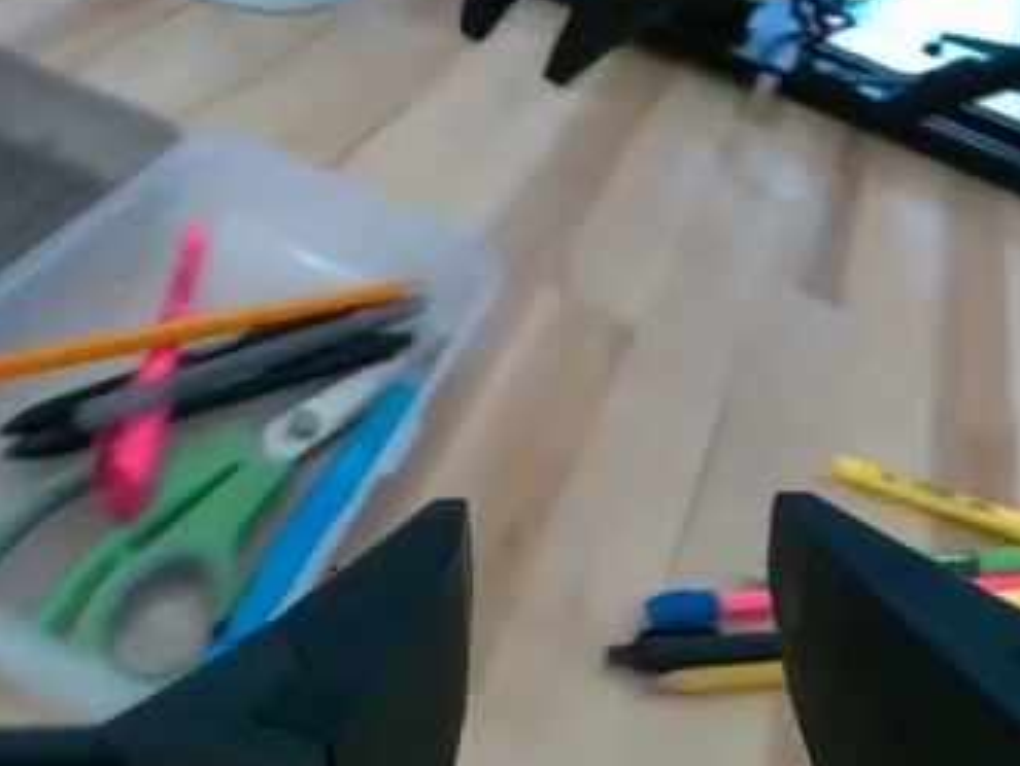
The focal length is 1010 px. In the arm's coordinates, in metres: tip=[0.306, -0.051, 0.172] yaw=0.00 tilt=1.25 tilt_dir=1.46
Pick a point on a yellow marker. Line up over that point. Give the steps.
Yellow marker: at (1018, 526)
Spot straight below the gripper: below the picture
Error right in the picture ≈ 0.238 m
Error up in the picture ≈ 0.198 m
Picture right, in the arm's axes = (cos(yaw), sin(yaw)) = (cos(0.00), sin(0.00)) = (1.000, 0.000)
Picture up, in the arm's axes = (-sin(yaw), cos(yaw)) = (0.000, 1.000)
Move = error right * picture right + error up * picture up = 0.238 * (1.000, 0.000) + 0.198 * (0.000, 1.000) = (0.238, 0.198) m
Target = tip + move = (0.306, -0.051) + (0.238, 0.198) = (0.544, 0.147) m
Length of the move = sqrt(0.238^2 + 0.198^2) = 0.310 m
Lined up before the move (within 0.02 m)? 0.310 >= 0.02, so no
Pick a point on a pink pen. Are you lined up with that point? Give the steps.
Pink pen: at (134, 440)
Spot straight below the gripper: below the picture
Error right in the picture ≈ -0.087 m
Error up in the picture ≈ 0.139 m
Picture right, in the arm's axes = (cos(yaw), sin(yaw)) = (cos(0.00), sin(0.00)) = (1.000, 0.000)
Picture up, in the arm's axes = (-sin(yaw), cos(yaw)) = (0.000, 1.000)
Move = error right * picture right + error up * picture up = -0.087 * (1.000, 0.000) + 0.139 * (0.000, 1.000) = (-0.087, 0.139) m
Target = tip + move = (0.306, -0.051) + (-0.087, 0.139) = (0.219, 0.088) m
Length of the move = sqrt((-0.087)^2 + 0.139^2) = 0.164 m
Lined up (within 0.02 m)? 0.164 >= 0.02, so no
